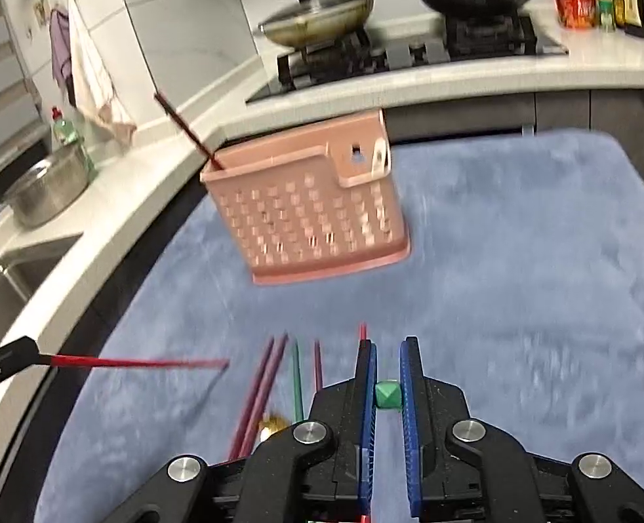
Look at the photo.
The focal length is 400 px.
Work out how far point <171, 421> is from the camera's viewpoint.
36.1 cm
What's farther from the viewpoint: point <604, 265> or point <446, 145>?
point <446, 145>
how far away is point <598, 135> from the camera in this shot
49.1 cm
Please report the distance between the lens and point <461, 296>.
36.3 cm
